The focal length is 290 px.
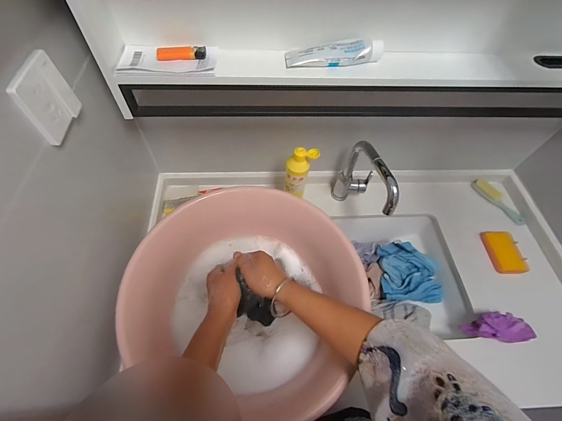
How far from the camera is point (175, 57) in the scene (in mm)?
464

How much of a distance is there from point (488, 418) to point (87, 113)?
64.1cm

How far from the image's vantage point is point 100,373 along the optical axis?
464 mm

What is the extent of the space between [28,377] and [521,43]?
0.905 m

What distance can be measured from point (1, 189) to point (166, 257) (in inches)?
12.11

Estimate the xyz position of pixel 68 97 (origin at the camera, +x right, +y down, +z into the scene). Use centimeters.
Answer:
(-29.3, -15.7, 38.4)

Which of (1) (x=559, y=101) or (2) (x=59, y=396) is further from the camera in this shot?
(1) (x=559, y=101)

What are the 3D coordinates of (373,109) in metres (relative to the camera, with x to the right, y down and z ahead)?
(0.184, -0.203, 0.576)

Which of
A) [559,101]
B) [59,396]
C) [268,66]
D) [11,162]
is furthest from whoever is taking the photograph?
[559,101]

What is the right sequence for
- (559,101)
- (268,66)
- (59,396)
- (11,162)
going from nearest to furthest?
(11,162) → (59,396) → (268,66) → (559,101)

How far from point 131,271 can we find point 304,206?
0.350 meters

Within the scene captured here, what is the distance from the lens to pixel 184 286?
619mm

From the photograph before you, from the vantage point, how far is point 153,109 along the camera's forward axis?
0.536 m

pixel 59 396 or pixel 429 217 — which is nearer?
pixel 59 396

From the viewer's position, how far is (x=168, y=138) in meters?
0.835

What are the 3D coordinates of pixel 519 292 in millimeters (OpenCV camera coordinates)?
(595, 204, 738)

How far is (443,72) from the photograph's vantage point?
53.7cm

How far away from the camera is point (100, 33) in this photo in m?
0.405

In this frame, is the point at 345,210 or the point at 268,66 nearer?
the point at 268,66

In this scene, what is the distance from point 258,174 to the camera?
816mm

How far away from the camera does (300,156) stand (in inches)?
24.19

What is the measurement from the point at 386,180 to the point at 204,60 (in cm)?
40.9

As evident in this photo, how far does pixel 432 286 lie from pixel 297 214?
0.424m
